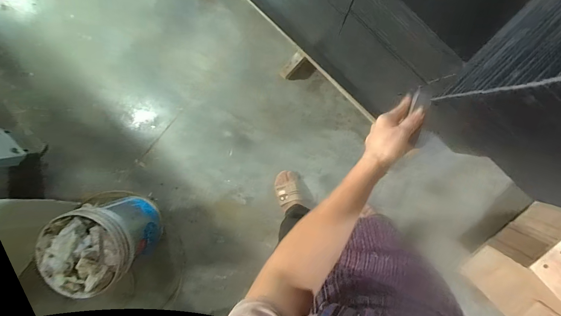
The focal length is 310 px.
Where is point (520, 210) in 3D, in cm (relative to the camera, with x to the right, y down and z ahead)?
(93.9, 20.5, 119.4)

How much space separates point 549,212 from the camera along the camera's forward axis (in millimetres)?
1083

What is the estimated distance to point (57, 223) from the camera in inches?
49.17

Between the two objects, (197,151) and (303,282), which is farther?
(197,151)

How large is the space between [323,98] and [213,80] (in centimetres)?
53.8

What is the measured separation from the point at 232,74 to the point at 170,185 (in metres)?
0.639

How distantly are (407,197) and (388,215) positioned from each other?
0.114m

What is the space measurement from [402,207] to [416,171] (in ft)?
0.565

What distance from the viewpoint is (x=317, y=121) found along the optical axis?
1.405m

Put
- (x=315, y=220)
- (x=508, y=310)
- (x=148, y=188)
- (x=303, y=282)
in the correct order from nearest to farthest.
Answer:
(x=303, y=282), (x=315, y=220), (x=508, y=310), (x=148, y=188)

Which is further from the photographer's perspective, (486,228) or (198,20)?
(198,20)

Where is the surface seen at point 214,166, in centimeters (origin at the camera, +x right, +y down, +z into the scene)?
(-31.9, 4.3, 148.6)

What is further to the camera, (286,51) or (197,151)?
(197,151)

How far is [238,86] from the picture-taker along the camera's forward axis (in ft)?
4.731

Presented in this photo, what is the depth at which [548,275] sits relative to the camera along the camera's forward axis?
0.966 meters

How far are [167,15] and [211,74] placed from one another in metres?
0.353

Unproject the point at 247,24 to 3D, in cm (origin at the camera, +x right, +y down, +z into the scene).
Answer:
(-14.9, -59.7, 136.9)

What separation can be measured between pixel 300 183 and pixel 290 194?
68mm

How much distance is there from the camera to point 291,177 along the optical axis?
54.78 inches

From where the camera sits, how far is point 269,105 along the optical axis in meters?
1.389

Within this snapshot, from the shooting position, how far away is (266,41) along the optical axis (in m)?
1.340

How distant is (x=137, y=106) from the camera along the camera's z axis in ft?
5.093

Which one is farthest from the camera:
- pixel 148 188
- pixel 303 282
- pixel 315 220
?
pixel 148 188
